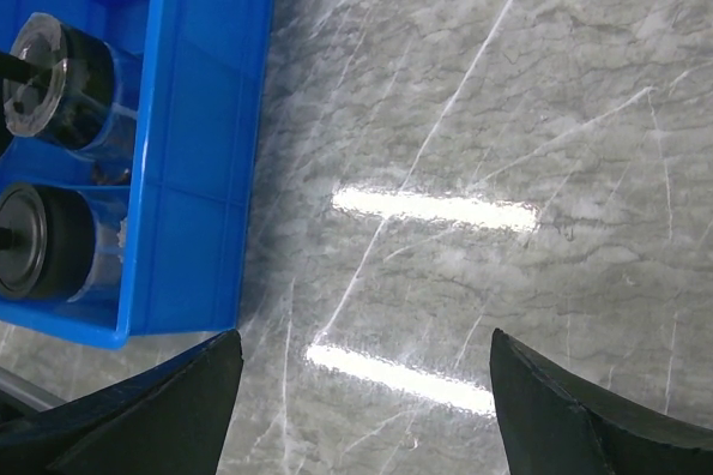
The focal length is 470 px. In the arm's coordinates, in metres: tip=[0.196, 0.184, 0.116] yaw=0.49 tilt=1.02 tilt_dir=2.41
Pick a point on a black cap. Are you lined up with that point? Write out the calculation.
Black cap: pixel (47, 263)
Where the gripper would land, going straight down: (473, 332)
Offset right in the image ≈ -0.178 m
Offset up in the image ≈ 0.034 m
Image right, in the arm's axes = (cos(yaw), sin(yaw)) = (cos(0.49), sin(0.49)) = (0.882, 0.471)
Image up, in the arm's axes = (-sin(yaw), cos(yaw)) = (-0.471, 0.882)
Move = offset right × image right + offset up × image up = -0.178 × (0.882, 0.471) + 0.034 × (-0.471, 0.882) = (-0.173, -0.054) m
New position = tip + move = (0.196, 0.184) + (-0.173, -0.054) = (0.023, 0.130) m
Length of the move = √((-0.173)² + (-0.054)²) = 0.181 m
Lined up (within 0.02 m)? 0.181 ≥ 0.02, so no
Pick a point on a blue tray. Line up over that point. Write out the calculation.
Blue tray: pixel (204, 47)
Where the gripper would land, going straight down: (473, 332)
Offset right in the image ≈ -0.135 m
Offset up in the image ≈ 0.159 m
Image right, in the arm's axes = (cos(yaw), sin(yaw)) = (cos(0.49), sin(0.49)) = (0.882, 0.471)
Image up, in the arm's axes = (-sin(yaw), cos(yaw)) = (-0.471, 0.882)
Move = offset right × image right + offset up × image up = -0.135 × (0.882, 0.471) + 0.159 × (-0.471, 0.882) = (-0.194, 0.077) m
New position = tip + move = (0.196, 0.184) + (-0.194, 0.077) = (0.002, 0.261) m
Length of the move = √((-0.194)² + 0.077²) = 0.209 m
Lined up already (within 0.02 m)? 0.209 ≥ 0.02, so no
